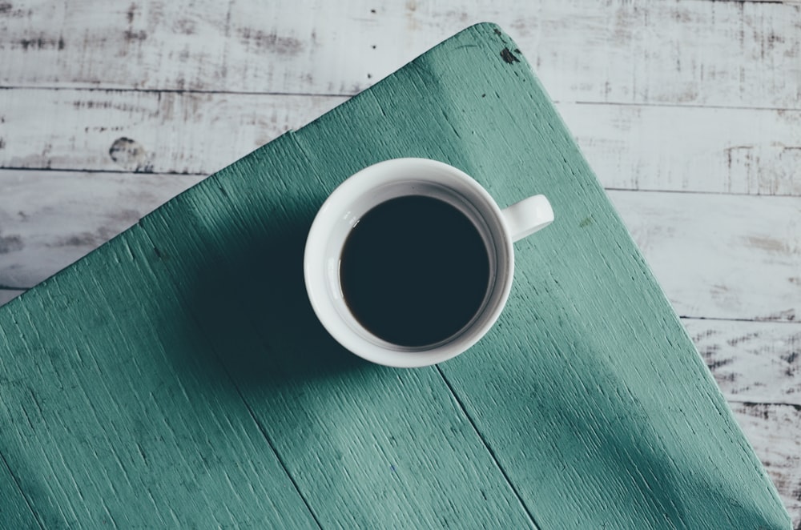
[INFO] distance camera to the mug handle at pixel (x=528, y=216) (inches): 16.4
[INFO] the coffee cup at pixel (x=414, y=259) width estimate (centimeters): 8.9
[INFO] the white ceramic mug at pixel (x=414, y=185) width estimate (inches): 3.4
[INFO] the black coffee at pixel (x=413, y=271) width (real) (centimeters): 6.6
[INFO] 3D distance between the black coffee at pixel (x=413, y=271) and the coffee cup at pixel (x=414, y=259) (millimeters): 5
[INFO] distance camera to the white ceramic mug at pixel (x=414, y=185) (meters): 0.437
